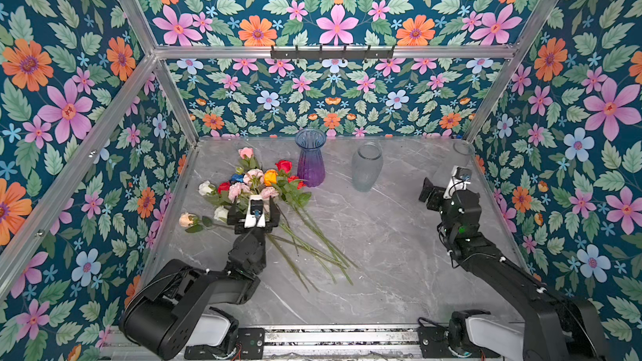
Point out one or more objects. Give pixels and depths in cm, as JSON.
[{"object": "aluminium base rail", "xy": [333, 356], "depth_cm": 73.4}, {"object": "aluminium back crossbar", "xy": [335, 53], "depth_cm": 94.3}]
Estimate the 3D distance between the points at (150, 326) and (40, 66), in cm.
56.8
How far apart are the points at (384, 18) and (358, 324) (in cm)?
89.0
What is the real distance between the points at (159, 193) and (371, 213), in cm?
75.6
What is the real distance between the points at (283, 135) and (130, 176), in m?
0.581
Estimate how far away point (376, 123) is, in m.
1.204
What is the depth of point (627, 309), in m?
0.636
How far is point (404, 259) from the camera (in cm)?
90.2
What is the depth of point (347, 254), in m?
0.907
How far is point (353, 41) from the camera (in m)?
0.936
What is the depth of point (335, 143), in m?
1.218
